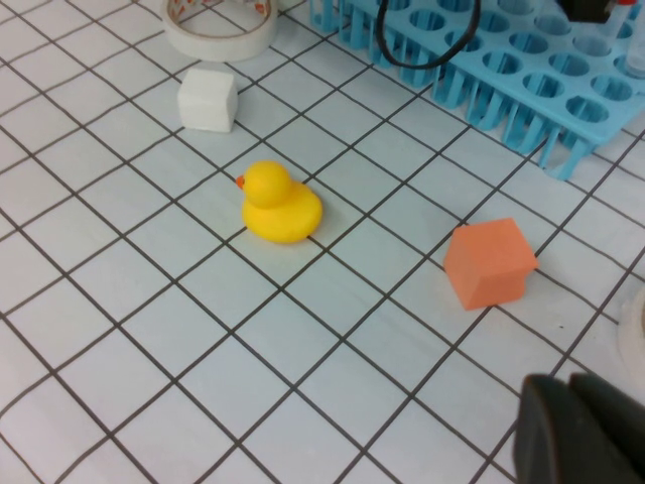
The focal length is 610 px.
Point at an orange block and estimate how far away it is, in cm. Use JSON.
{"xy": [489, 261], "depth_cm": 33.3}
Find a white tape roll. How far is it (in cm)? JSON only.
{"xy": [245, 45], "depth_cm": 47.9}
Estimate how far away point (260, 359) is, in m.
0.33
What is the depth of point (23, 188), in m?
0.39
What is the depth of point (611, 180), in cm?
42.7
